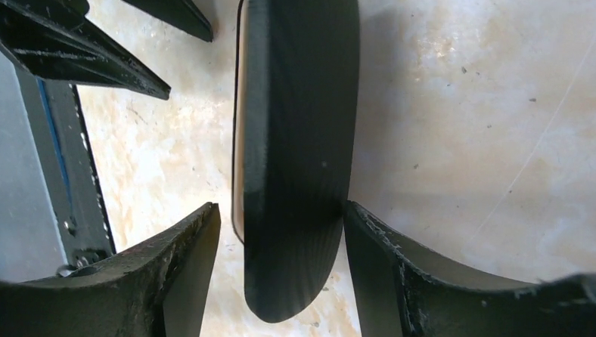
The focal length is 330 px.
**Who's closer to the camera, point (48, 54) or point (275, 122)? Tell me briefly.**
Closer: point (275, 122)

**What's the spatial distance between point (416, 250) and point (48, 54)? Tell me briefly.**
About 20.8cm apart.

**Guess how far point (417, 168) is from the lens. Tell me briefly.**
Around 16.3cm.

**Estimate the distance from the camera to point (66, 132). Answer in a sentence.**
Its depth is about 35.4cm.

